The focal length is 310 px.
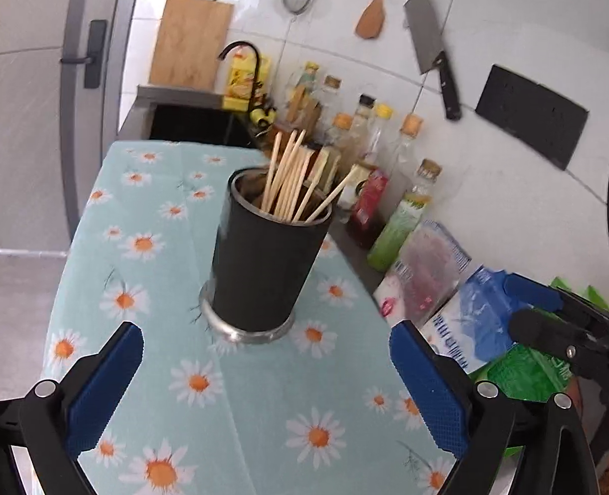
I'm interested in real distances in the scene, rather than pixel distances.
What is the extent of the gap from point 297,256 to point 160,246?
0.234 meters

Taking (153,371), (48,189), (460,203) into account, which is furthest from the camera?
(48,189)

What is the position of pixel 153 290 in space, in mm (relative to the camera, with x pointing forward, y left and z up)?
(347, 184, -54)

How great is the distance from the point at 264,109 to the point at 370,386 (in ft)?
3.281

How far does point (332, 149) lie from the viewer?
0.583 meters

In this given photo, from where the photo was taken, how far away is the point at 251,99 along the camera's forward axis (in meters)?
1.014

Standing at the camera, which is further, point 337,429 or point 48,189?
point 48,189

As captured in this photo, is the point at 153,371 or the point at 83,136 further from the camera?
the point at 83,136

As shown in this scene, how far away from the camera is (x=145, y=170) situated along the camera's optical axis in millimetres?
555

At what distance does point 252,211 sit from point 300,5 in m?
0.985

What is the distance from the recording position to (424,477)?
0.256 metres

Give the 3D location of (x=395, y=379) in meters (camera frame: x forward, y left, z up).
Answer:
(0.361, -0.120, -0.168)

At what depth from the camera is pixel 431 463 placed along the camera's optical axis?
10.73 inches

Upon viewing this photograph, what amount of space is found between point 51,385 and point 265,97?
3.983 ft

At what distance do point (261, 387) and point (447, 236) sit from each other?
0.952 ft

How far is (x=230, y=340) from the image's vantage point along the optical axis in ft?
1.093

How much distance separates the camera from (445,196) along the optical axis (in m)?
0.471

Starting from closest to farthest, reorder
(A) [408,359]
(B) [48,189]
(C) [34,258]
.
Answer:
(A) [408,359] < (B) [48,189] < (C) [34,258]

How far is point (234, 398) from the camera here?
0.279 meters

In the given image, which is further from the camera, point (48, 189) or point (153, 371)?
point (48, 189)

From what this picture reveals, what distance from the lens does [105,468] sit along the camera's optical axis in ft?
0.565

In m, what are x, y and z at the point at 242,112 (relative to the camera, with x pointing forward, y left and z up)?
(1.075, 0.227, 0.511)

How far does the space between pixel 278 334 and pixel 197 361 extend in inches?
4.06
